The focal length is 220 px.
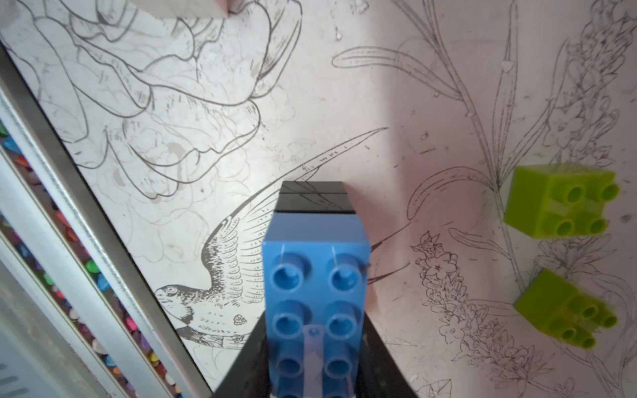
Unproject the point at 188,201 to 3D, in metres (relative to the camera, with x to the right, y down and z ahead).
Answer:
(-0.067, 0.004, 0.121)

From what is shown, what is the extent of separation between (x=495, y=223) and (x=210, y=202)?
0.164m

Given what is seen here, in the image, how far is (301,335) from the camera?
72mm

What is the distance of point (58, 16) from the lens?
0.095m

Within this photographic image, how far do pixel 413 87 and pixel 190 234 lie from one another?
5.43 inches

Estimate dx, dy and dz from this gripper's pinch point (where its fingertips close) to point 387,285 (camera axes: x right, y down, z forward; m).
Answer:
(0.046, 0.003, 0.047)

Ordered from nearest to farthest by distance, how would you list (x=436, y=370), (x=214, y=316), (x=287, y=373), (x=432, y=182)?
(x=287, y=373) < (x=432, y=182) < (x=214, y=316) < (x=436, y=370)

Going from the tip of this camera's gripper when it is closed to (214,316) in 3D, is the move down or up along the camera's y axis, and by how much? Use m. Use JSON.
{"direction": "down", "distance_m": 0.023}

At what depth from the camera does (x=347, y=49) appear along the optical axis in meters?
0.102

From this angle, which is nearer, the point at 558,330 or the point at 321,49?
the point at 321,49

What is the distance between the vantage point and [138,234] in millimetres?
126

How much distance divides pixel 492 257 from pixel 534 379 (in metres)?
0.118

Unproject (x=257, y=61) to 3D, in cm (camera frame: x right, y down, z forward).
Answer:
(-2.5, -5.7, 10.2)

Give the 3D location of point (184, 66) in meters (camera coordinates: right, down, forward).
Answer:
(-0.058, -0.054, 0.102)

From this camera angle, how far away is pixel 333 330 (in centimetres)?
7.0

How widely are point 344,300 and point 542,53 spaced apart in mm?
140

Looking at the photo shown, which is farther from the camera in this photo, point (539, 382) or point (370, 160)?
point (539, 382)

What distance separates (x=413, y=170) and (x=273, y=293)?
3.65 inches

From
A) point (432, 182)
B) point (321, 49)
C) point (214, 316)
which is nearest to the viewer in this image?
point (321, 49)

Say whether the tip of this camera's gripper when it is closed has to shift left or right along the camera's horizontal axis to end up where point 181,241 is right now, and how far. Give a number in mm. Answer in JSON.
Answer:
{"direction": "left", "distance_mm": 76}

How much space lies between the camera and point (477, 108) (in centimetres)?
11.2

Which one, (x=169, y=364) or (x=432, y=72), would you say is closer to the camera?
(x=432, y=72)

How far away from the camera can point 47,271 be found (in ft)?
0.423

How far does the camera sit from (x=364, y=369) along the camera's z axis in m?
0.073

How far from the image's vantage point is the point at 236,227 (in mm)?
126

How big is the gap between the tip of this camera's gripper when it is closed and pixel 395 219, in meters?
0.068

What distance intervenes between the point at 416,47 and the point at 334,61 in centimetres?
3.8
